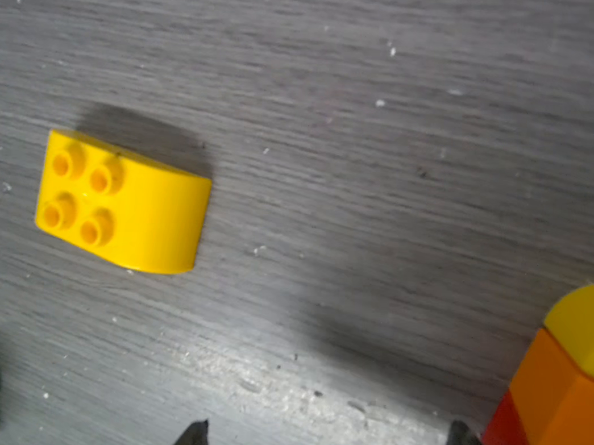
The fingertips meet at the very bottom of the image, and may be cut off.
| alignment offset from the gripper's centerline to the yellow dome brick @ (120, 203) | 68 mm to the left, then 39 mm up |
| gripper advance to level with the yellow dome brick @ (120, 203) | 47 mm |
